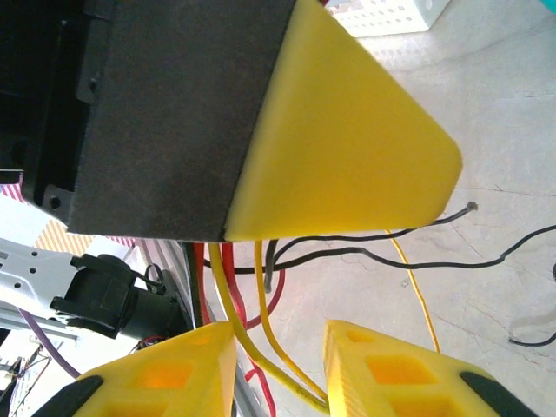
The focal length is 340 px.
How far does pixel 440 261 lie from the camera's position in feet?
0.801

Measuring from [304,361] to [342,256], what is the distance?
9.6cm

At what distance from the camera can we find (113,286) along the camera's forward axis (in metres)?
0.393

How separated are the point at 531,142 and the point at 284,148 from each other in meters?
0.265

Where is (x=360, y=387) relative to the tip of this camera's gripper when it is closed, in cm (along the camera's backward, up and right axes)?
(3.3, 0.4, 1.4)

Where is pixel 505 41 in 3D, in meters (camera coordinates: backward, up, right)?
(-0.293, 0.146, 0.200)

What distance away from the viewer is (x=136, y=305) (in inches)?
16.33

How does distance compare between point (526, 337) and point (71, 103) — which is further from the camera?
point (526, 337)

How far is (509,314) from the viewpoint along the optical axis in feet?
0.657

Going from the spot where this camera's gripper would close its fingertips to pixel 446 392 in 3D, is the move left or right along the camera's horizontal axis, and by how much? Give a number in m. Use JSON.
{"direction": "right", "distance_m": 0.028}

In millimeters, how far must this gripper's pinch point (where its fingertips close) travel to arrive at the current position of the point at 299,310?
233

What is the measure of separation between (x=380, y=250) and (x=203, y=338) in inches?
9.09

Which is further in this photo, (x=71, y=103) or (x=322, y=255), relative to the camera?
(x=322, y=255)

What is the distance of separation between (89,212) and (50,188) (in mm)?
19

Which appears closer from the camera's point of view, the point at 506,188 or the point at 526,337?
the point at 526,337

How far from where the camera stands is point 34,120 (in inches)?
2.80

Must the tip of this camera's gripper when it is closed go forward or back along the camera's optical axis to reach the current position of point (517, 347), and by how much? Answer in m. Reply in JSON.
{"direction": "forward", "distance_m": 0.098}

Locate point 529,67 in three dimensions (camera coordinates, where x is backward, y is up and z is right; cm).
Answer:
(-26.5, 11.2, 20.0)

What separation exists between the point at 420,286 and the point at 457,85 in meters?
0.189

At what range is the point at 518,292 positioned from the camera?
202 mm

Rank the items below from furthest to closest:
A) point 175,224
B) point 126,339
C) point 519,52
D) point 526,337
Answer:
point 126,339, point 519,52, point 526,337, point 175,224

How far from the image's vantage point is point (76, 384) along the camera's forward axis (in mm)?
62

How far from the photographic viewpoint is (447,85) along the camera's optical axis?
1.035 ft

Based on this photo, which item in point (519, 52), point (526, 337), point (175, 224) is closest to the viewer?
point (175, 224)

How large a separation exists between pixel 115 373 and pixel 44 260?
0.366m

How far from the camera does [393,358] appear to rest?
7.1 centimetres

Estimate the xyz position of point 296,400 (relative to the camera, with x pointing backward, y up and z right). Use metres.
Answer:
(-0.273, -0.154, 0.018)
